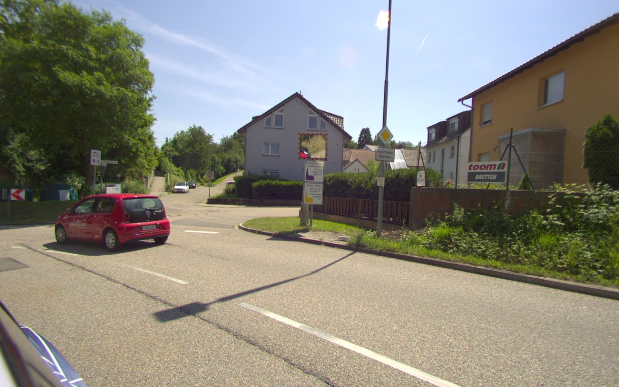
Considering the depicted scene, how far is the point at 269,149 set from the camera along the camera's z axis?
3368 cm

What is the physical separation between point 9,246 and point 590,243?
14.1 meters

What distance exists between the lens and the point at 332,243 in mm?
8518

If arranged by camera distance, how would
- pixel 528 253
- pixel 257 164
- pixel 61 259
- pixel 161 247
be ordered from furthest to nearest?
pixel 257 164, pixel 161 247, pixel 61 259, pixel 528 253

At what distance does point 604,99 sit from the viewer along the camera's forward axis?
10804 millimetres

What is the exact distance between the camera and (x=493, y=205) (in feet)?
23.9

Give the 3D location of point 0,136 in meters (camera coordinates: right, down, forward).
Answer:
(-19.78, -3.53, 20.91)

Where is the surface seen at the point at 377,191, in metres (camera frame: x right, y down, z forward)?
(2.61, -0.03, 11.59)

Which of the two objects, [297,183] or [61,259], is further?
[297,183]

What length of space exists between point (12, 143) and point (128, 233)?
20.1m

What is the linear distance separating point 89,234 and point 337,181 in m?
9.25

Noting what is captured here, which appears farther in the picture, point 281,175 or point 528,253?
point 281,175

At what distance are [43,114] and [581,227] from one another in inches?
845

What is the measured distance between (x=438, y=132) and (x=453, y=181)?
31.4 m

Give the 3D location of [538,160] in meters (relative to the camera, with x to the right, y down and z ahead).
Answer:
(8.93, -1.20, 12.29)

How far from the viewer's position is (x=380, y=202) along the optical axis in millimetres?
11304

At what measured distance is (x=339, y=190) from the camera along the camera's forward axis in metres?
14.0

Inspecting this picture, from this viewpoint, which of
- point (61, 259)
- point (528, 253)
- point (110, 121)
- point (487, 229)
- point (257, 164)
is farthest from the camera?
point (257, 164)

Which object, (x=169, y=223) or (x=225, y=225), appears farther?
(x=225, y=225)

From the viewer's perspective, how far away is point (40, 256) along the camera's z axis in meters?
7.96

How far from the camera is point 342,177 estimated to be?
14.0 meters

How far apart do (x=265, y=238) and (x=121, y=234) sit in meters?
4.03

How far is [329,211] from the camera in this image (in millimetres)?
14555
